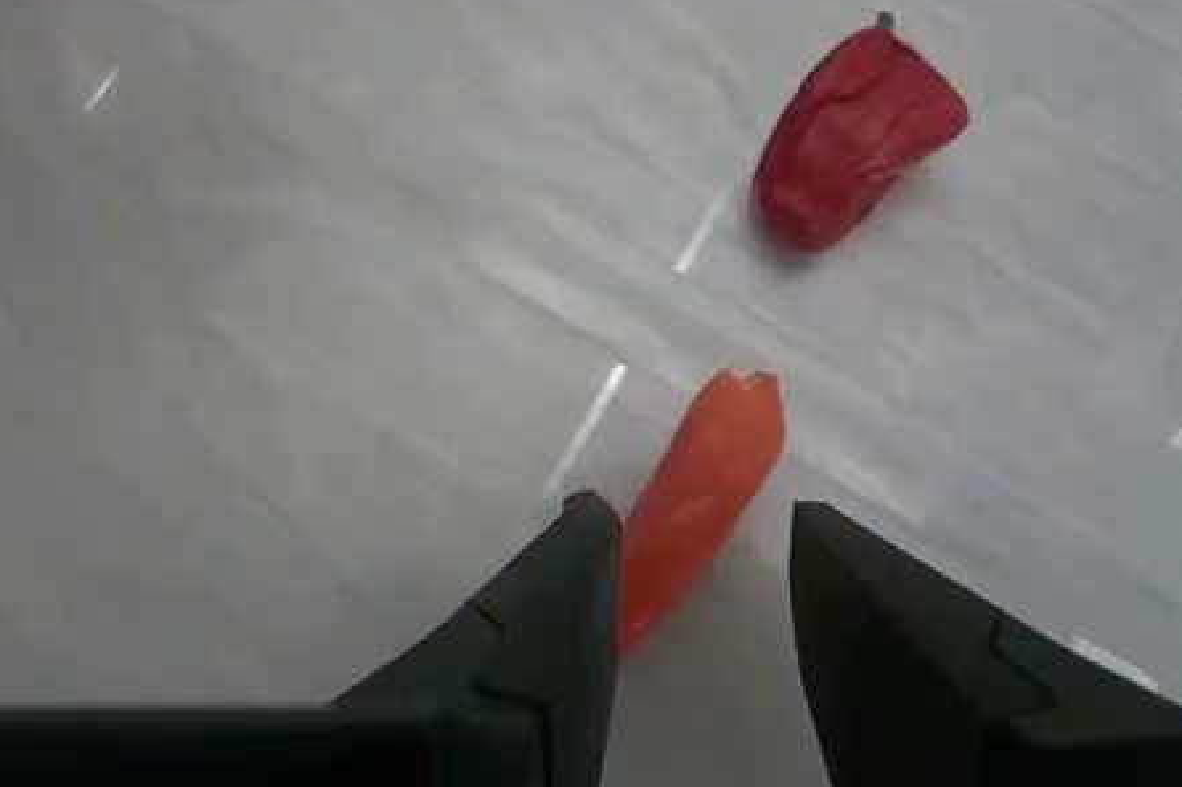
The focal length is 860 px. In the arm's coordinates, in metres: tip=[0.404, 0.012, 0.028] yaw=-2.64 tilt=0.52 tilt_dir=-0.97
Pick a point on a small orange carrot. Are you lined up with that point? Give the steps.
Small orange carrot: pixel (708, 462)
Going straight down, the gripper lands at: (709, 529)
Gap right in the picture ≈ 0.001 m
Gap up in the picture ≈ 0.010 m
Picture right, in the arm's axes = (cos(yaw), sin(yaw)) = (cos(-2.64), sin(-2.64)) = (-0.877, -0.481)
Picture up, in the arm's axes = (-sin(yaw), cos(yaw)) = (0.481, -0.877)
Move = gap right × picture right + gap up × picture up = 0.001 × (-0.877, -0.481) + 0.010 × (0.481, -0.877) = (0.004, -0.009) m
Goal = tip + move = (0.404, 0.012) + (0.004, -0.009) = (0.408, 0.003) m
Length of the move = √(0.004² + (-0.009)²) = 0.010 m
Lined up (within 0.02 m)? 0.010 < 0.02, so yes
